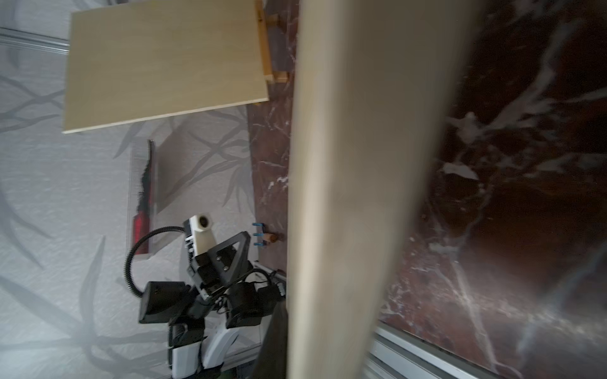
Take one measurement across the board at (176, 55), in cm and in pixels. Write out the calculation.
Real size: about 44.0 cm
Edge pixels: (67, 73), (259, 42)
Size in the image = sqrt((259 - 67)^2 + (73 - 42)^2) = 194 px
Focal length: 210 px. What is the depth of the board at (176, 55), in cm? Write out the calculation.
Distance from the camera = focal length * real size / size in the image = 210 * 44.0 / 194 = 47.6 cm
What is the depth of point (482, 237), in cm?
16.7
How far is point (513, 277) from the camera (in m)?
0.15
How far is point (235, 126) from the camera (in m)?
0.90
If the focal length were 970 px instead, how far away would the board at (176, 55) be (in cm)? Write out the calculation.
Distance from the camera = focal length * real size / size in the image = 970 * 44.0 / 194 = 220.0 cm
